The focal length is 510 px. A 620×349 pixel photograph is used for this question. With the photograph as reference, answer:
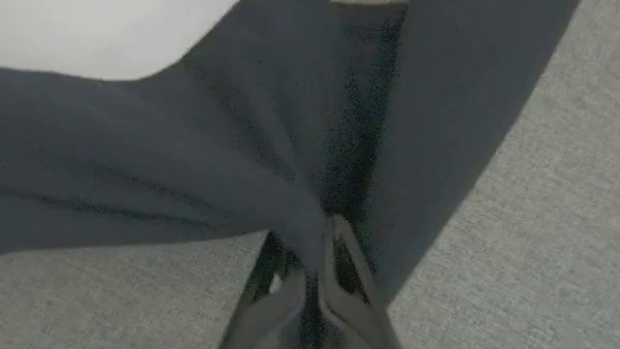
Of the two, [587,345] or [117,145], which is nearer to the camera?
[117,145]

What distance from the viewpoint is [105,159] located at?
13.3 cm

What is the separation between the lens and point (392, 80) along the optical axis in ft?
0.48

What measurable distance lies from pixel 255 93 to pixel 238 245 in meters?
0.04

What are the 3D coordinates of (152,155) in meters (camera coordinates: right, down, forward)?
(-0.041, -0.005, 0.131)

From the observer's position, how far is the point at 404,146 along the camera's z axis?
139mm

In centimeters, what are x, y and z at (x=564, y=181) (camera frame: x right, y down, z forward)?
(7.6, 0.2, 15.6)

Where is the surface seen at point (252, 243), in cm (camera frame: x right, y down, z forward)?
(-1.6, 1.9, 14.3)

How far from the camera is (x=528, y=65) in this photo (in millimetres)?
152

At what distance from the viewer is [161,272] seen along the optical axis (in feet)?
0.47

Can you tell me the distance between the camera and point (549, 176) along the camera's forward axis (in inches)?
6.10

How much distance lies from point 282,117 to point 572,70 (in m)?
0.09

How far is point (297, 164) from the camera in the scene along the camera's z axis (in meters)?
0.14

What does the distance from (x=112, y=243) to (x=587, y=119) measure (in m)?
0.14

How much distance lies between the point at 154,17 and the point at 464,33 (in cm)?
9.0

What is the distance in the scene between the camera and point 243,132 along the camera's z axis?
142 mm

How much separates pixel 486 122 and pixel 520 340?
0.211 ft

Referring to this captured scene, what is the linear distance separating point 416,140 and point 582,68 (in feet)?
0.21

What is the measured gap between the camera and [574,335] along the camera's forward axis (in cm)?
15.3
